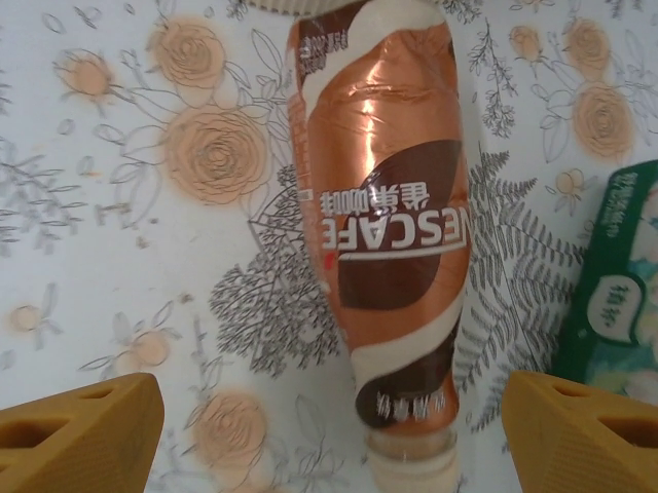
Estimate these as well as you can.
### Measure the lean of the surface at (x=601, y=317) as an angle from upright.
Approx. 1°

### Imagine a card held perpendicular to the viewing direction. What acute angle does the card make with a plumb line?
Approx. 75°

